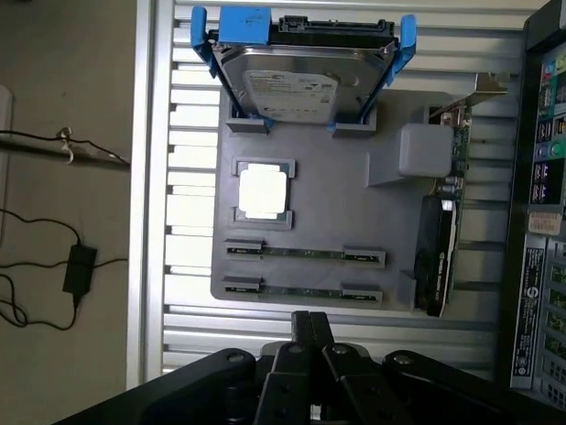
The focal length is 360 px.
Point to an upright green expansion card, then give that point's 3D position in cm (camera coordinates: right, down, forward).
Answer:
(444,252), at (11.8, 2.9, 26.3)

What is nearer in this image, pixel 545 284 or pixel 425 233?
pixel 425 233

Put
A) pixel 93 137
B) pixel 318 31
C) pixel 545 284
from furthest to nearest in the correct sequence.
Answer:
pixel 93 137 > pixel 545 284 > pixel 318 31

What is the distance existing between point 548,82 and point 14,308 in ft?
5.25

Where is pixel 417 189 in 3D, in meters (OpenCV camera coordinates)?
(0.125, -0.022, 0.335)

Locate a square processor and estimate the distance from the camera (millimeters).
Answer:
(263,191), 327 millimeters

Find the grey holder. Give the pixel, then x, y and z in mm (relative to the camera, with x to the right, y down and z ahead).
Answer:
[313,174], at (29, -35, 339)

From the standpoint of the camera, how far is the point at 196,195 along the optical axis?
0.35 meters

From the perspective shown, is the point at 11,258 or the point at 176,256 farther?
the point at 11,258

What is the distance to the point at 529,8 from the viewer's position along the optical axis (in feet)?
1.09

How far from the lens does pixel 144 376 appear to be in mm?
363

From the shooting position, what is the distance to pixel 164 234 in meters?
0.36

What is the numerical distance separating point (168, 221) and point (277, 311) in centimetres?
14.0

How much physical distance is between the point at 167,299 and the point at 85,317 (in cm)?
111.8

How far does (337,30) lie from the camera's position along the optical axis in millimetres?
190

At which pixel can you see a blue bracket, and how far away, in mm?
(407, 43), 179 mm

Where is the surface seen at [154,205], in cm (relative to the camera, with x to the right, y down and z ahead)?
(-12.7, -0.7, 35.6)

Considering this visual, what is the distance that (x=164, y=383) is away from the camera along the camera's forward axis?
8.8 cm

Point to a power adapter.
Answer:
[80,267]

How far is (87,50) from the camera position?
1.23 m

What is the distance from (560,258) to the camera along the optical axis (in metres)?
0.30

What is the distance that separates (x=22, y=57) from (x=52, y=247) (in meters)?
0.67
